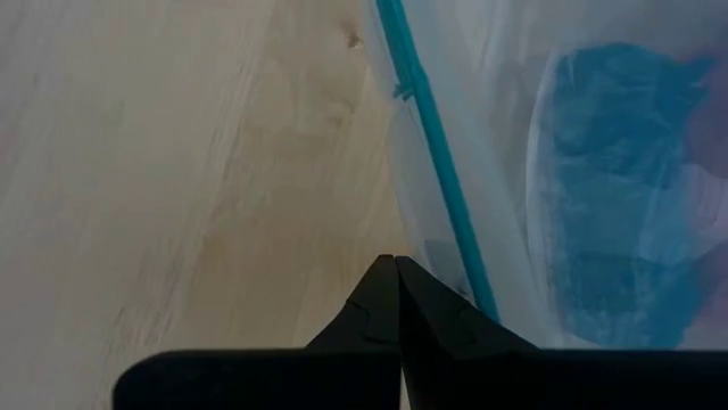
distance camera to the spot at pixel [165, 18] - 14.2 centimetres
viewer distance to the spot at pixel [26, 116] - 12.8 centimetres
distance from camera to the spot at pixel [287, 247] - 14.7 centimetres
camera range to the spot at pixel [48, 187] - 12.9 centimetres
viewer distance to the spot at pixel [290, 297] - 14.6 centimetres
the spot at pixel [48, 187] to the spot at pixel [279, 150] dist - 8.1 centimetres
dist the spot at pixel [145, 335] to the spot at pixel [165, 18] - 12.0 centimetres
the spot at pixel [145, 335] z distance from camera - 13.3 centimetres
